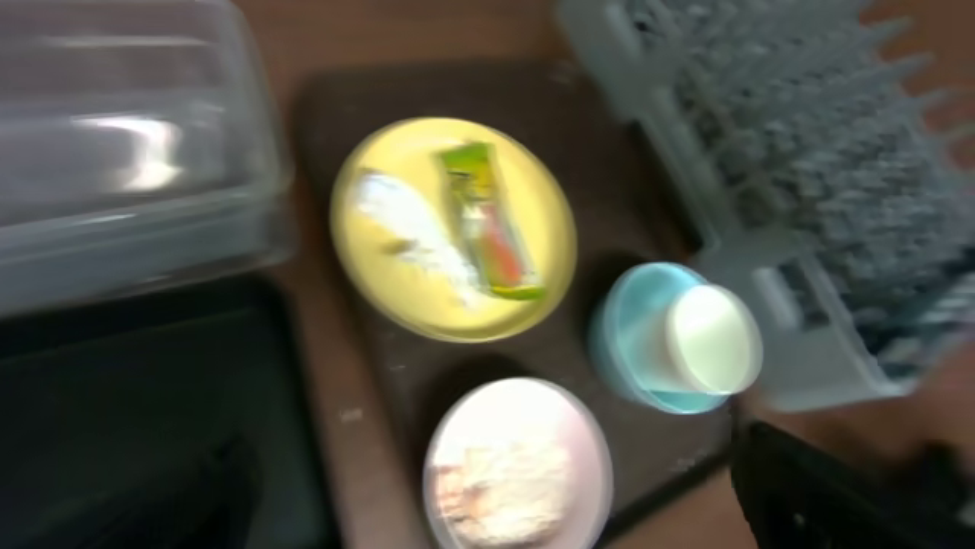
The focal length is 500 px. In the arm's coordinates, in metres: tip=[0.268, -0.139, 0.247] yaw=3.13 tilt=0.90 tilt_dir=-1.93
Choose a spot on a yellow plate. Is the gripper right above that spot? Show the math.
Yellow plate: at (415, 298)
Spot straight below the gripper: (330, 459)
Error right in the picture: about 0.046 m
Error up in the picture: about 0.112 m
Picture right, in the arm's axes = (cos(yaw), sin(yaw)) = (cos(3.13), sin(3.13)) = (-1.000, 0.012)
Picture up, in the arm's axes = (-sin(yaw), cos(yaw)) = (-0.012, -1.000)
Move = error right * picture right + error up * picture up = 0.046 * (-1.000, 0.012) + 0.112 * (-0.012, -1.000) = (-0.047, -0.111) m
New position = tip + move = (0.268, -0.139) + (-0.047, -0.111) = (0.221, -0.250) m
Length of the move = sqrt((-0.047)^2 + (-0.111)^2) = 0.121 m
Lined up (within 0.02 m)? 0.121 >= 0.02, so no
